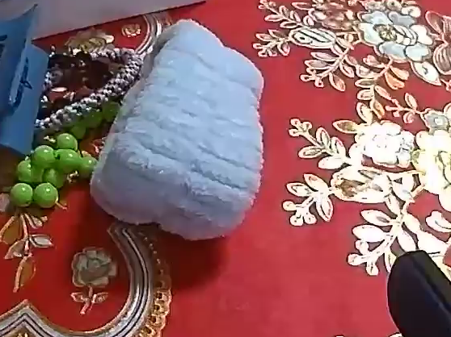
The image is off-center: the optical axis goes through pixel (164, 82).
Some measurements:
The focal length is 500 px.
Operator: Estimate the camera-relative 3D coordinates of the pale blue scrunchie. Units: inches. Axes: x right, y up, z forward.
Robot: (0.1, -0.2, 6.0)
